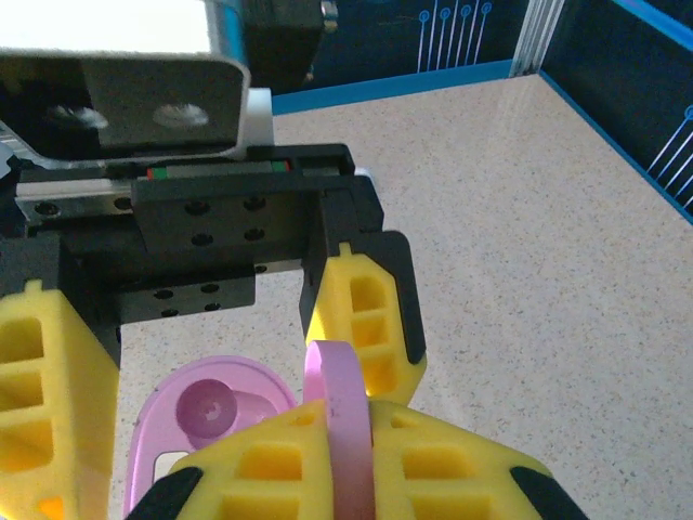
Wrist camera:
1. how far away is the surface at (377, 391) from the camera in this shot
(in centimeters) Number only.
11.9
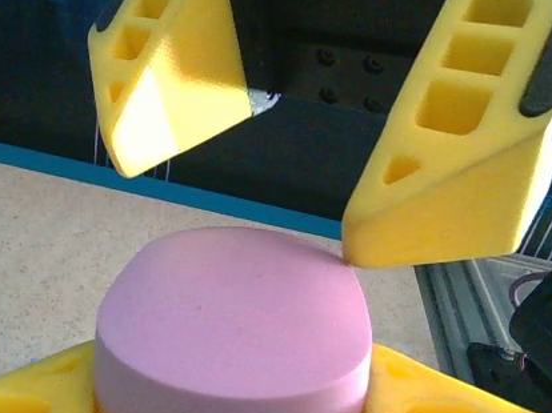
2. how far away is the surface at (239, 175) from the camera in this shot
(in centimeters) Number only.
72.6
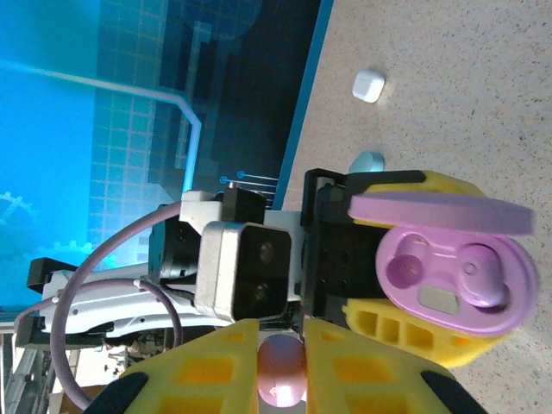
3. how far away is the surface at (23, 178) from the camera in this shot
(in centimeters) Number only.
64.5
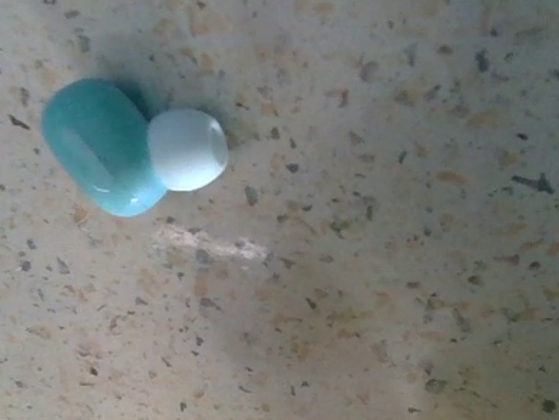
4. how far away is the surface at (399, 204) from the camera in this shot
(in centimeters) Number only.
8.2
